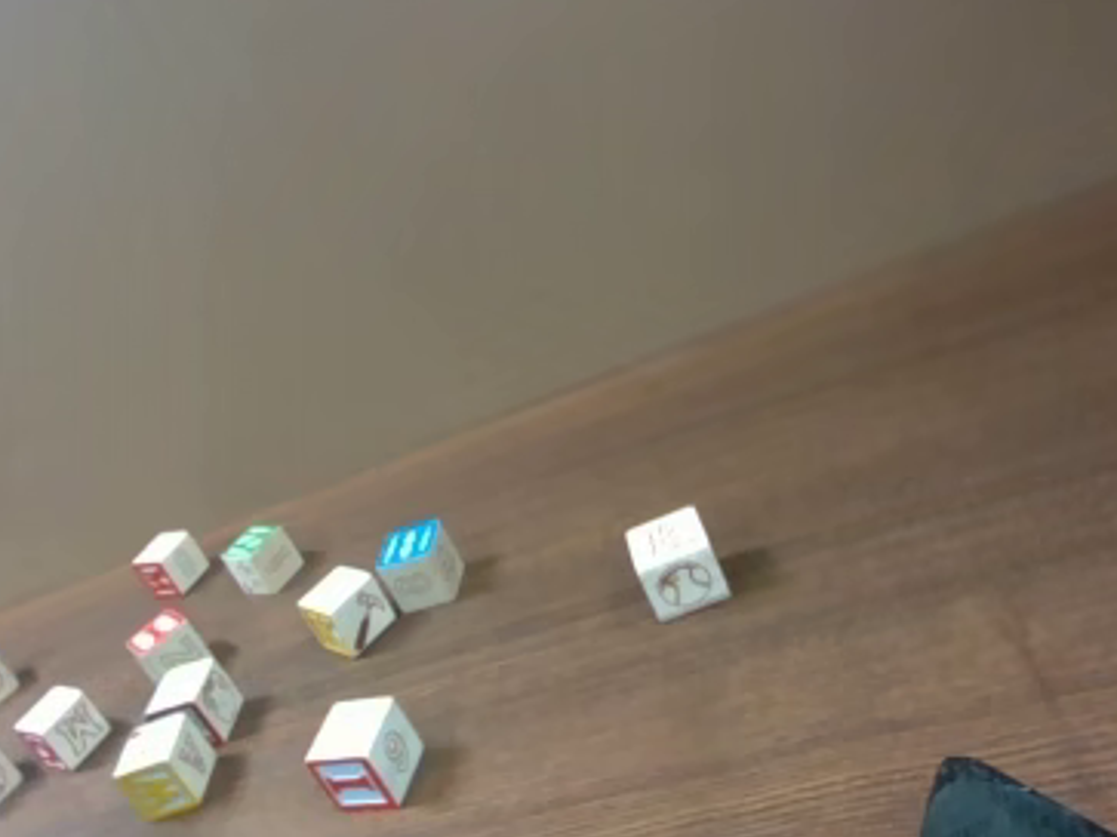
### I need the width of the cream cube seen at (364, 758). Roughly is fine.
0.04 metres

